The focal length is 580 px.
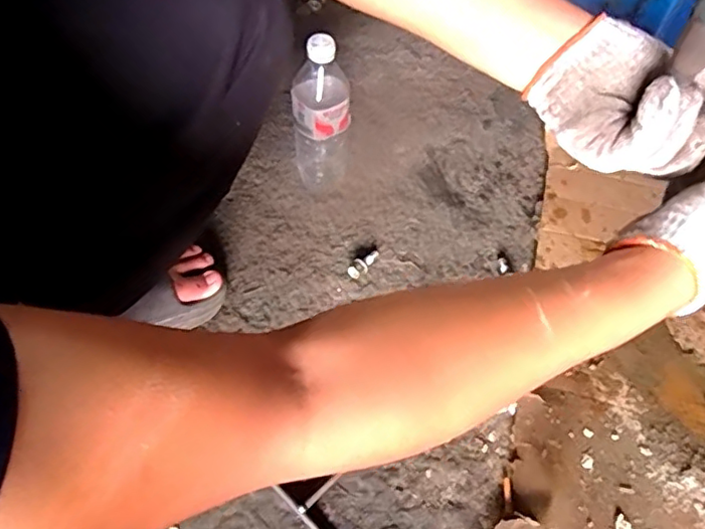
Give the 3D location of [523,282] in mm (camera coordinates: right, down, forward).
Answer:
(105, 11, 356)

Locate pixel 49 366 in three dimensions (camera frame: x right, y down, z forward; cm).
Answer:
(-9.9, 3.3, 19.3)

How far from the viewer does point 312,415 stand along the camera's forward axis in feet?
0.939

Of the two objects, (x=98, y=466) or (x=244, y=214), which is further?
(x=244, y=214)

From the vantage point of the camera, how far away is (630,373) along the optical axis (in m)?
0.637

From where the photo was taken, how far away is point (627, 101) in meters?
0.365

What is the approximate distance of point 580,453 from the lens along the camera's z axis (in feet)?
1.928

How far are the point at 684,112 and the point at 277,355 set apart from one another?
0.273 meters

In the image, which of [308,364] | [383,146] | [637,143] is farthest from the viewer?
[383,146]

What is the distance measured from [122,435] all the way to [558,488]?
1.573 ft

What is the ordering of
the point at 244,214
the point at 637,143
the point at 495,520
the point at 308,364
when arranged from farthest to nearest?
1. the point at 244,214
2. the point at 495,520
3. the point at 637,143
4. the point at 308,364

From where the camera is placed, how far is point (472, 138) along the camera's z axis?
2.945ft

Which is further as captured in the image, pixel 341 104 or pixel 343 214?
pixel 343 214

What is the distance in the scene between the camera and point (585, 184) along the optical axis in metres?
0.825

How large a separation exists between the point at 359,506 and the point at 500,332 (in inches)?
12.77

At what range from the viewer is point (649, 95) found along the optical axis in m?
0.339

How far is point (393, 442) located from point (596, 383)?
41.9 centimetres

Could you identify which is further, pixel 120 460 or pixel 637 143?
pixel 637 143

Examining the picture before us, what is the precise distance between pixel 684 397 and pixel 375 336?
46.9 centimetres

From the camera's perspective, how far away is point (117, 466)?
20.2cm

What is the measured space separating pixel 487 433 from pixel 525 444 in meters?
0.041

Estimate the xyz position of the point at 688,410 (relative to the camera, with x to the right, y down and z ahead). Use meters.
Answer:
(0.358, 0.156, 0.615)

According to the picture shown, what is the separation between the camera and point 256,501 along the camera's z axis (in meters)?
0.573
